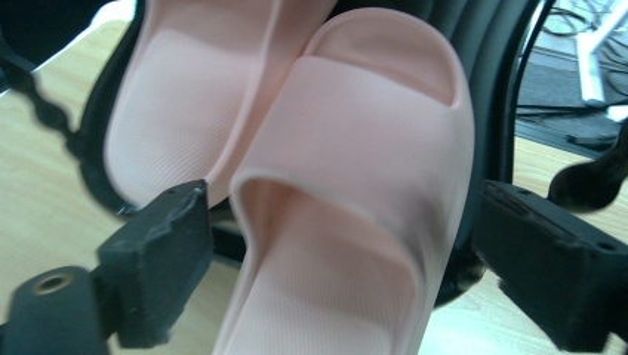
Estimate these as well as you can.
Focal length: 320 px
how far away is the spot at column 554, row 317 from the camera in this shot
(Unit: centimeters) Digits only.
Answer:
7.0
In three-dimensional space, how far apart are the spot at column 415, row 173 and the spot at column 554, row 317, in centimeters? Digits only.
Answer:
7.4
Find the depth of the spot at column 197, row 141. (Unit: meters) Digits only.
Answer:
0.177
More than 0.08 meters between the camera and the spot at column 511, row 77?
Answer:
Yes
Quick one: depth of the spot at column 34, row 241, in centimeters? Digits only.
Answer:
29.1
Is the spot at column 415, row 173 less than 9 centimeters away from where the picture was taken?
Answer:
No
